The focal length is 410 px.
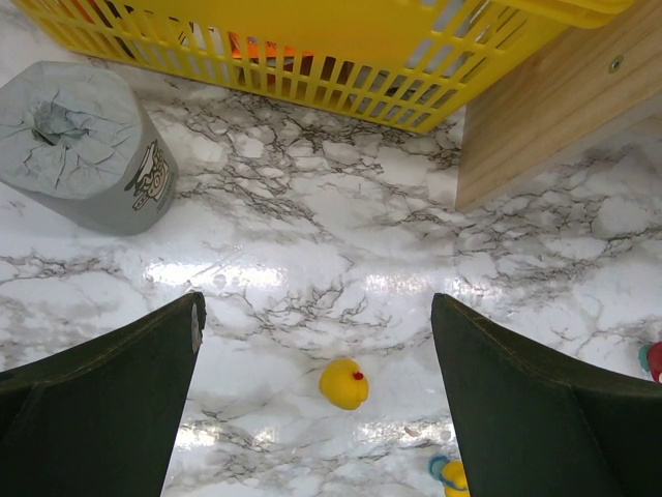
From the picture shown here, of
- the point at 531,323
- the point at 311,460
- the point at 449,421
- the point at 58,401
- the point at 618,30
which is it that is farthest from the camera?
the point at 531,323

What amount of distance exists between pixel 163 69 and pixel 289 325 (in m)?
0.28

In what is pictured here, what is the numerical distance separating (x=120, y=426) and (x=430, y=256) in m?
0.36

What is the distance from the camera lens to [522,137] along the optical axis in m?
0.32

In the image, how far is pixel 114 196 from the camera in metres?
0.29

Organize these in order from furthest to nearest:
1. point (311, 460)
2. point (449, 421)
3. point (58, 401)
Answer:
point (449, 421) > point (311, 460) > point (58, 401)

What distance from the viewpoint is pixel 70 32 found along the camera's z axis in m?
0.35

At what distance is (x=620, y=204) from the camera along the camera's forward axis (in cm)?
46.7

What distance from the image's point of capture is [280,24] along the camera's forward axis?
28.7cm

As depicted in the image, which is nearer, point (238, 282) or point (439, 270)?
point (238, 282)

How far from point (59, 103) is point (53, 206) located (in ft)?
0.25

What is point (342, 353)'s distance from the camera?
15.45 inches

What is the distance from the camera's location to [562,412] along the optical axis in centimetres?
6.5

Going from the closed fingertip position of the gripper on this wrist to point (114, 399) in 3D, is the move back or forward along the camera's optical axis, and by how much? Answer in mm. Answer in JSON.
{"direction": "back", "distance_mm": 59}

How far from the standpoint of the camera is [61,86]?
0.914ft

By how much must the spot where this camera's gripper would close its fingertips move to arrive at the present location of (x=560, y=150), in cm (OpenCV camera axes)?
(16.1, -8.9, 12.5)

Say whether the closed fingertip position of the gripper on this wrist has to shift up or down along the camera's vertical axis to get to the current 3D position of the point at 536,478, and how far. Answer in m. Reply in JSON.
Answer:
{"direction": "down", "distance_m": 0.023}

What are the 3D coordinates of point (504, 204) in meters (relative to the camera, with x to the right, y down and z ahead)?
(0.188, -0.054, 0.444)

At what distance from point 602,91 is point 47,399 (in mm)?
301

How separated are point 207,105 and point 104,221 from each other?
161 millimetres

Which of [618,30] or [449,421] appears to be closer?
[618,30]

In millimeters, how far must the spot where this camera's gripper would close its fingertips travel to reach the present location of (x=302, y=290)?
249

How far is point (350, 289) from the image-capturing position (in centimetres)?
40.3

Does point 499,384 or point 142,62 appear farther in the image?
point 142,62

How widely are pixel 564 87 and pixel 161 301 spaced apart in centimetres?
37.1

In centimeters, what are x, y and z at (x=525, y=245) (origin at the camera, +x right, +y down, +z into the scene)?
(21.0, -0.8, 44.0)

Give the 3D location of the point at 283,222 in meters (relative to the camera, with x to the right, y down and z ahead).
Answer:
(-0.050, -0.031, 0.404)
